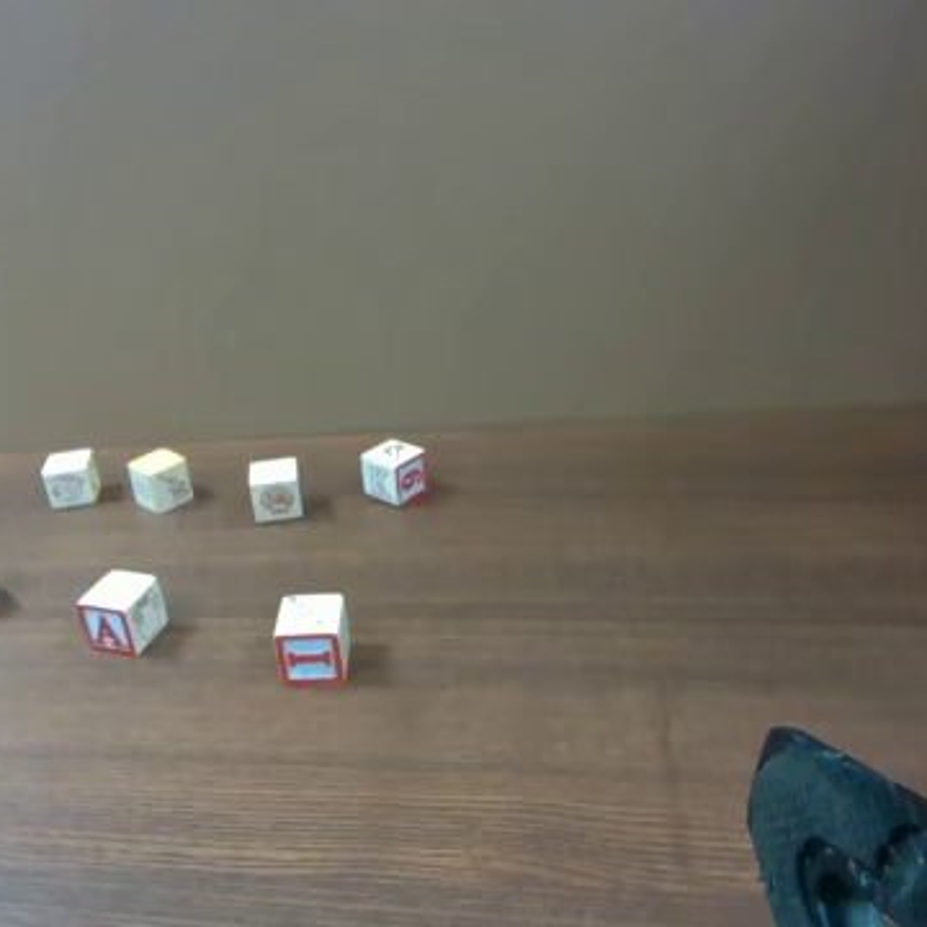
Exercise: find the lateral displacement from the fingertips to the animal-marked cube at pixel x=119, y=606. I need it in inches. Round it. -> left by 4 inches
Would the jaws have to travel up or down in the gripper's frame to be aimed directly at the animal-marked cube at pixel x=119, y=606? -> down
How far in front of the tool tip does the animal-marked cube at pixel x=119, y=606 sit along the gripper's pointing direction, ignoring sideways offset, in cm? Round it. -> around 27 centimetres
